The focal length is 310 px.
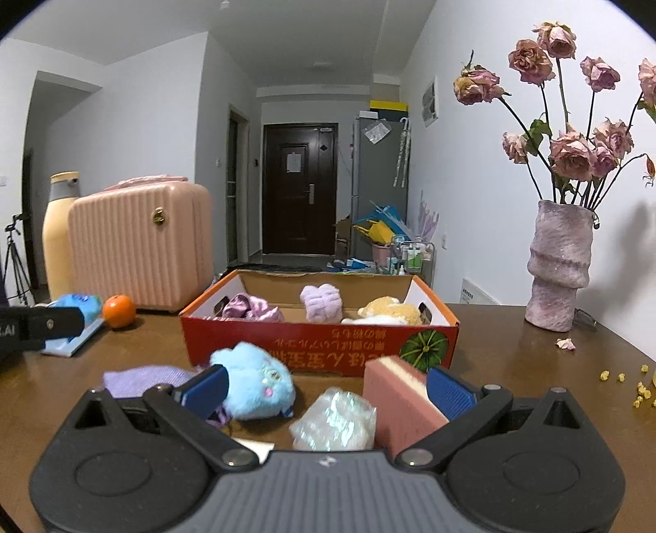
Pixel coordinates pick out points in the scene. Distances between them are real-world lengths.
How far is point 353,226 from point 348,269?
0.442m

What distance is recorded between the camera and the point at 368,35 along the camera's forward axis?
87.69 inches

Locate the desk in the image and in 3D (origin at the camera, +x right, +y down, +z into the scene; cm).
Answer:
[533,369], at (29.1, 10.4, 35.4)

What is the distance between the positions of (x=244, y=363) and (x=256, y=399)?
45mm

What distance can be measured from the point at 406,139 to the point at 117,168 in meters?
2.967

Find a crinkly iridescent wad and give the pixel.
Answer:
(334,424)

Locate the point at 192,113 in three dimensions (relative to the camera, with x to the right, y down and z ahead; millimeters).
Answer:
(-1262, -1688, 2252)

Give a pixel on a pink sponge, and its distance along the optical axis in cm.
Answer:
(400, 394), 21.4 cm

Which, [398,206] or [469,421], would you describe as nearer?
[469,421]

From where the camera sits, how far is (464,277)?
1.484 metres

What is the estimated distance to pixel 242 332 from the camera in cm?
33.6

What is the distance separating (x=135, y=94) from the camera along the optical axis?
214.5 centimetres

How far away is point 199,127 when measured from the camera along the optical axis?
236.9 cm

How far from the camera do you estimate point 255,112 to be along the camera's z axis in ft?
12.943

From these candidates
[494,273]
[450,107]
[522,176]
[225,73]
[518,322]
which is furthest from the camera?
[225,73]

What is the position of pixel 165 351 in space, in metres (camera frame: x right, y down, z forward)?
(-0.236, 0.080, 0.390)

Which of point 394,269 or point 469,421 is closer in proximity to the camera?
point 469,421

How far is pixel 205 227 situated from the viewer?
548 mm

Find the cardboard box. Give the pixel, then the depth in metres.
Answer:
(320,347), 0.339 metres

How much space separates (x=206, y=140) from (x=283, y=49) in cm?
143.8

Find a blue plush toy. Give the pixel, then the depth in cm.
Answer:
[254,381], 26.8 cm

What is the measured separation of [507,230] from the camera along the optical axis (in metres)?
1.040
